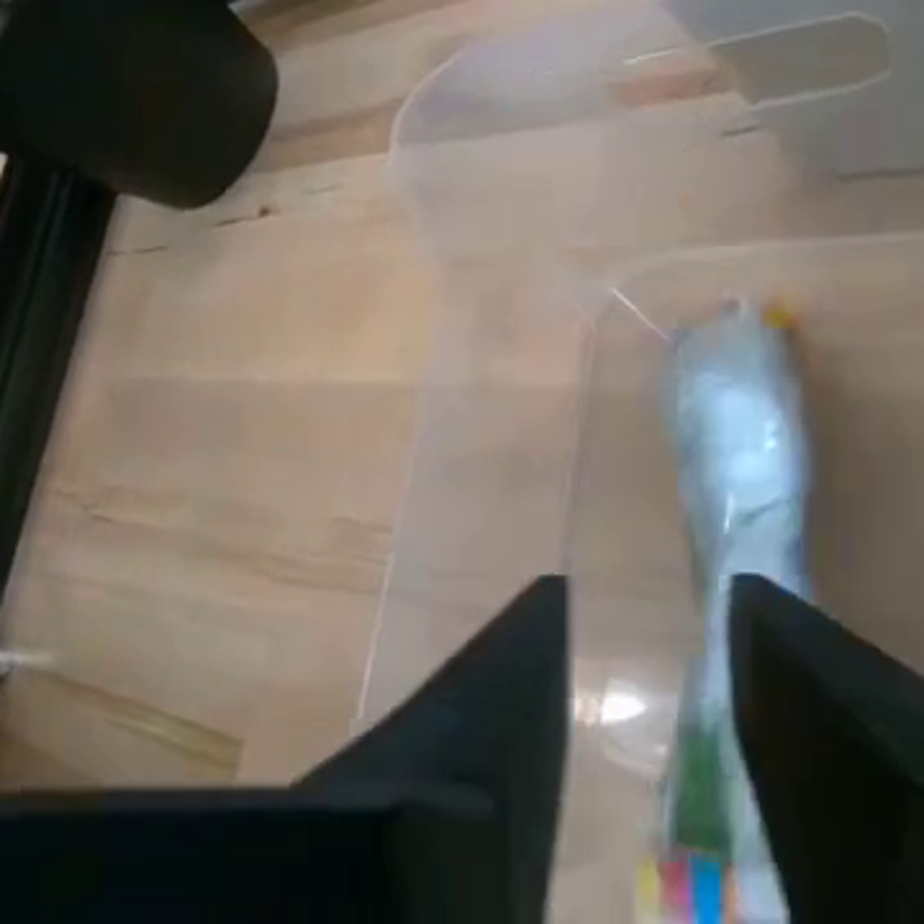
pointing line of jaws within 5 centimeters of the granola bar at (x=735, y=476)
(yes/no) yes
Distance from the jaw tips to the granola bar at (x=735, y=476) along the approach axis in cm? around 7.1 centimeters
